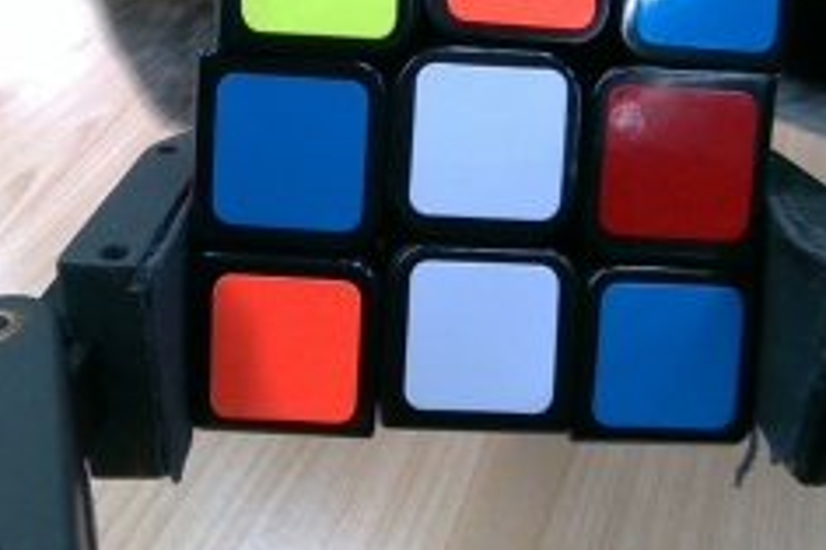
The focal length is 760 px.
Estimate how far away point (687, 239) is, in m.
0.081
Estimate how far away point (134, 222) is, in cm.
8.0
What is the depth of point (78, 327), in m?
0.073
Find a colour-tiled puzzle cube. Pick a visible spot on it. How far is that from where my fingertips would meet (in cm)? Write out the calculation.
Where the fingertips would meet: pixel (438, 218), depth: about 11.4 cm
Colour-tiled puzzle cube: pixel (484, 131), depth: about 7.9 cm
Forward = object depth - fingertip depth = 7.9 - 11.4 = -3.5 cm
Right of the fingertips: about 0.2 cm
Down from the fingertips: about -1.1 cm
Distance = sqrt(forward^2 + right^2 + down^2) = sqrt((-3.5)^2 + 0.2^2 + (-1.1)^2) = 3.7 cm
